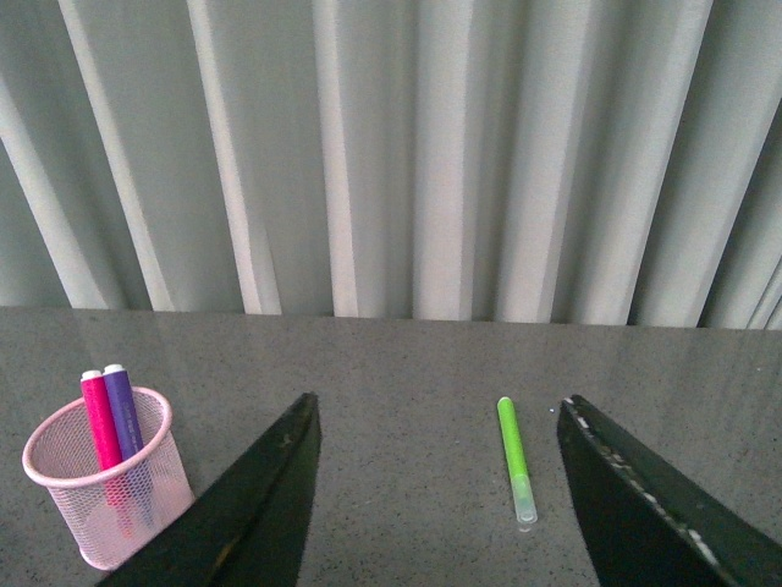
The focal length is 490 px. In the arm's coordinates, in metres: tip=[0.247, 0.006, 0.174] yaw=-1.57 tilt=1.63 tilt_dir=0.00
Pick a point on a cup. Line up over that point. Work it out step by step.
Cup: pixel (104, 494)
Spot straight below the gripper: below the image
Gap right in the image ≈ -0.195 m
Gap up in the image ≈ 0.137 m
Image right, in the arm's axes = (cos(yaw), sin(yaw)) = (cos(-1.57), sin(-1.57)) = (0.001, -1.000)
Image up, in the arm's axes = (-sin(yaw), cos(yaw)) = (1.000, 0.001)
Move = gap right · image right + gap up · image up = -0.195 · (0.001, -1.000) + 0.137 · (1.000, 0.001) = (0.137, 0.195) m
Goal = tip + move = (0.247, 0.006) + (0.137, 0.195) = (0.384, 0.201) m
Length of the move = √(0.137² + 0.195²) = 0.238 m
Lined up to begin with (within 0.02 m)? 0.238 ≥ 0.02, so no
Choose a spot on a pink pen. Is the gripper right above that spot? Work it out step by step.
Pink pen: pixel (97, 421)
Spot straight below the gripper: below the image
Gap right in the image ≈ -0.220 m
Gap up in the image ≈ 0.185 m
Image right, in the arm's axes = (cos(yaw), sin(yaw)) = (cos(-1.57), sin(-1.57)) = (0.001, -1.000)
Image up, in the arm's axes = (-sin(yaw), cos(yaw)) = (1.000, 0.001)
Move = gap right · image right + gap up · image up = -0.220 · (0.001, -1.000) + 0.185 · (1.000, 0.001) = (0.185, 0.220) m
Goal = tip + move = (0.247, 0.006) + (0.185, 0.220) = (0.432, 0.226) m
Length of the move = √(0.185² + 0.220²) = 0.287 m
Lined up (within 0.02 m)? 0.287 ≥ 0.02, so no
